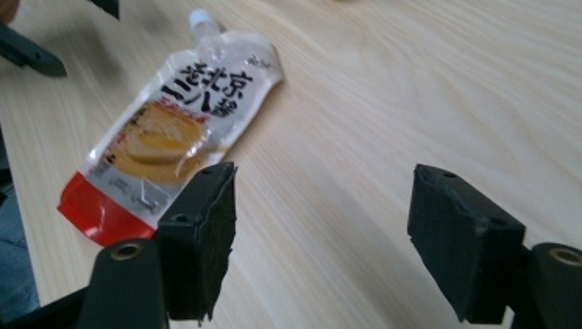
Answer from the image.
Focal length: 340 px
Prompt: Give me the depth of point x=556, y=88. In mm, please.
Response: 169 millimeters.

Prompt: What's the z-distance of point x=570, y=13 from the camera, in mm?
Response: 186 millimeters.

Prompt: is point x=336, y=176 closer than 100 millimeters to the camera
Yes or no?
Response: No.

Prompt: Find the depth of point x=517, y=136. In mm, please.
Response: 164 millimeters.

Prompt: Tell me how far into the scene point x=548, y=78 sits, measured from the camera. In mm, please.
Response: 172 millimeters.

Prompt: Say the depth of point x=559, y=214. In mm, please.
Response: 144 millimeters.

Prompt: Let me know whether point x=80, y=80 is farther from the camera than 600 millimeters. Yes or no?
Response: No.

